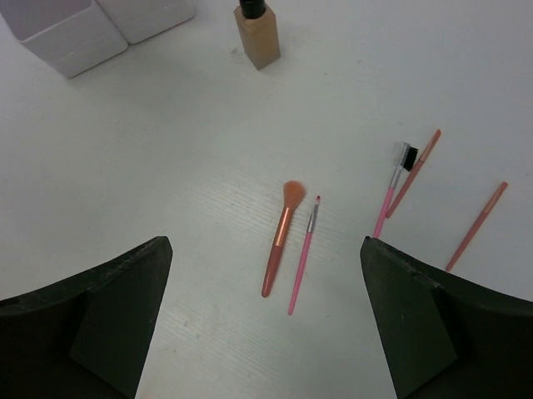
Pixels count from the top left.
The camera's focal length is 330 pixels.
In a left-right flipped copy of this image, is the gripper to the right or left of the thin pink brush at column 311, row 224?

right

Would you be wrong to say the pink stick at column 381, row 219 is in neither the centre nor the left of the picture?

no

